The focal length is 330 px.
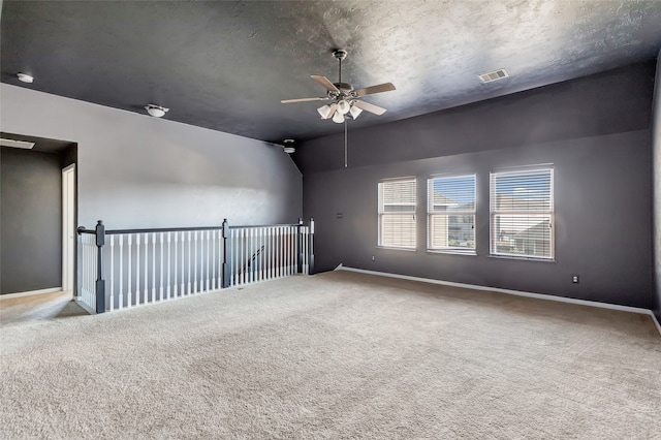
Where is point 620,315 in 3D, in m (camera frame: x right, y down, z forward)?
(3.77, 1.24, 4.28)

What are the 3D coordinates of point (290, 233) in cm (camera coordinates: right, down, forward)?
(-87, 30, 718)

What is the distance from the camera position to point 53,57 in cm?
362

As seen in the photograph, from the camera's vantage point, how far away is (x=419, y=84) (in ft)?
14.5

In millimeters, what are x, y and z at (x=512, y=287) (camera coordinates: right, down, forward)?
(3055, 1134, 5508)

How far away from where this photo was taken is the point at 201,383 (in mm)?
2576

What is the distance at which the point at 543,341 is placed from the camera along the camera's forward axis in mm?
3428

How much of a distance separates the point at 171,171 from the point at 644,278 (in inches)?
297

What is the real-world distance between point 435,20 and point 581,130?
10.4ft

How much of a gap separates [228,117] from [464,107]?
13.2 ft

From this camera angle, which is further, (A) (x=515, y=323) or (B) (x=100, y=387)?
(A) (x=515, y=323)

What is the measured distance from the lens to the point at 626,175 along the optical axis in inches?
177

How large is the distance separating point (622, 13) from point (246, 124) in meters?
5.41

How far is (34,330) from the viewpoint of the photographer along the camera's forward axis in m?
3.79

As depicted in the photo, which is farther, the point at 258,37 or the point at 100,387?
the point at 258,37

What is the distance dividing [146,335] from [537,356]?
4002 millimetres

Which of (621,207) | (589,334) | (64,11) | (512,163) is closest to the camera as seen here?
(64,11)

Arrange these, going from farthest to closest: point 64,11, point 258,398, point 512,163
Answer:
point 512,163, point 64,11, point 258,398

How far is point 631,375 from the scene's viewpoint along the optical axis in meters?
2.69

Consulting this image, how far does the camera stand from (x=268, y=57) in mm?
3660

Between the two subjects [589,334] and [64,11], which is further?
[589,334]

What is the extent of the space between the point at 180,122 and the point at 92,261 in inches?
115

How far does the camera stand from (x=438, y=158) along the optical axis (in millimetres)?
6301
